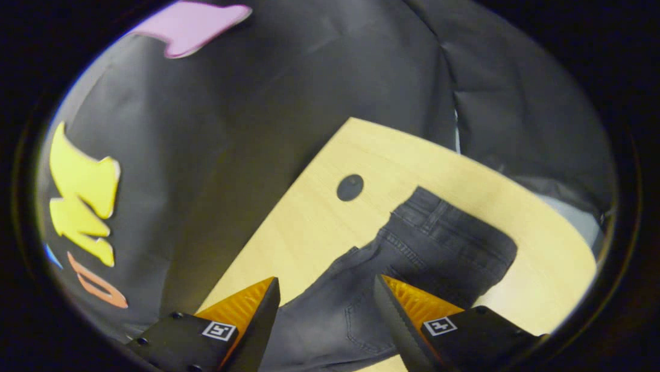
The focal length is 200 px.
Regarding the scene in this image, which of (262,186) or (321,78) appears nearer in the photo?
(321,78)

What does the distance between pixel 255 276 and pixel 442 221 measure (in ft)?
1.33

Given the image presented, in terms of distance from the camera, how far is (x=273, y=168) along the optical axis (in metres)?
0.40

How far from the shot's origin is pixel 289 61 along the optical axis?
28.4cm

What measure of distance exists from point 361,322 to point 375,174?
0.27 metres

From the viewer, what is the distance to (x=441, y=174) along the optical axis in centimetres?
24.9

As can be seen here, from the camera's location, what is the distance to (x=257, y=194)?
0.41m

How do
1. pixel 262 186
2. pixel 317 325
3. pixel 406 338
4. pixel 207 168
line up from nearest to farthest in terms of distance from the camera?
pixel 406 338, pixel 317 325, pixel 207 168, pixel 262 186

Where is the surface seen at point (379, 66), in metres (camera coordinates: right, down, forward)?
(0.114, -0.314, 0.350)

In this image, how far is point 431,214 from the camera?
0.21 metres

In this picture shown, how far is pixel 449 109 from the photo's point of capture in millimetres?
523

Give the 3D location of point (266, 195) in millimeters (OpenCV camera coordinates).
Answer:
(-147, 24, 429)

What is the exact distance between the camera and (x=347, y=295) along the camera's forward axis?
22.6cm

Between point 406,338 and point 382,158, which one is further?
point 382,158

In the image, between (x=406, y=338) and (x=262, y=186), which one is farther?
(x=262, y=186)

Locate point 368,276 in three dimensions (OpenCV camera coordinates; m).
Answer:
(0.051, 0.133, 0.222)

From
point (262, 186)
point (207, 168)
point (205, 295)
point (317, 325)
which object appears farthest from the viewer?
point (205, 295)

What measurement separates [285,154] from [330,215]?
7.04 inches

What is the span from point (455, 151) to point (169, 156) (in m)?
0.97

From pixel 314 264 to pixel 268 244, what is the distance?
15.3 centimetres

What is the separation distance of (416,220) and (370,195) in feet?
0.34

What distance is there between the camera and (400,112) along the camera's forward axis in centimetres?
44.3

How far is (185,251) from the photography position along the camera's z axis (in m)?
0.34
